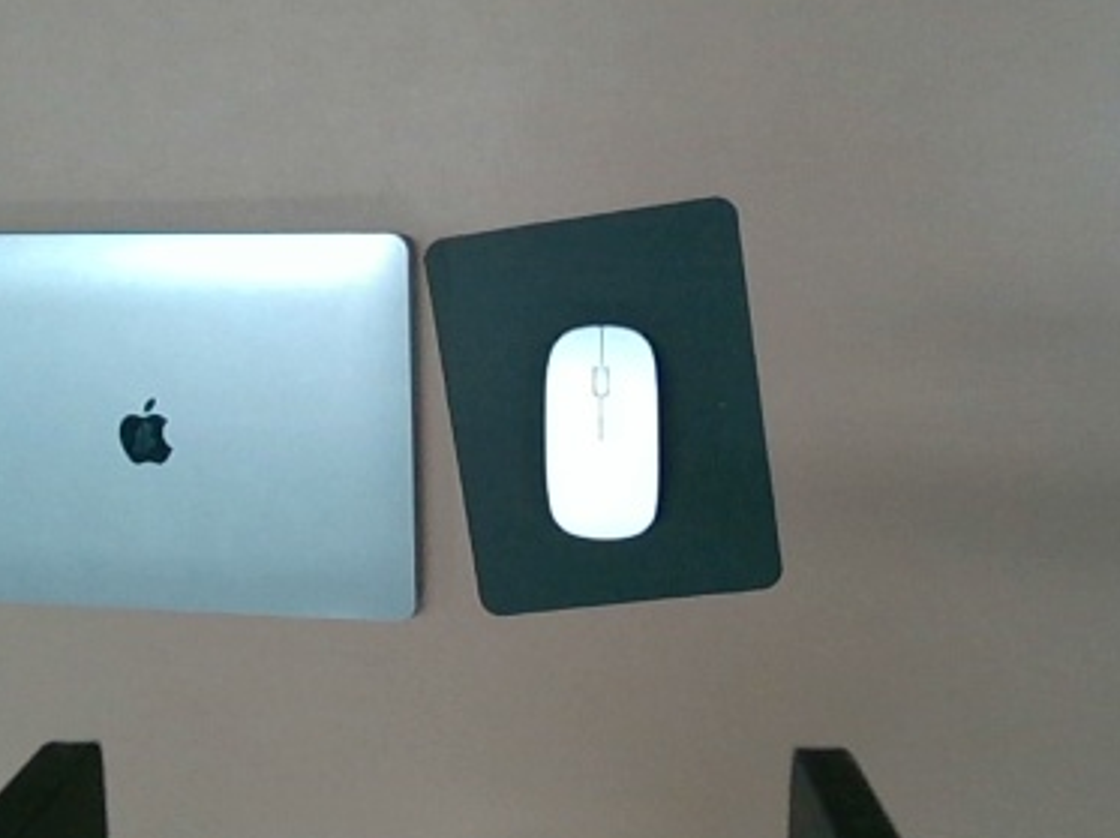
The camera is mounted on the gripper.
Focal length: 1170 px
**Centered and lined up on top of the laptop, would the white mouse extend past both ends of it?**
no

**Which side of the laptop, right or left as the camera sees it, would you poke so that it slides farther from the white mouse?**
right

**If a laser pointer held at the white mouse put its dot on the laptop, in which direction across the image was it shining, right or left?**
left

**Suppose the laptop and the white mouse traded containers that were each made to measure. Which would end up with spare room, the white mouse or the laptop?**
the white mouse

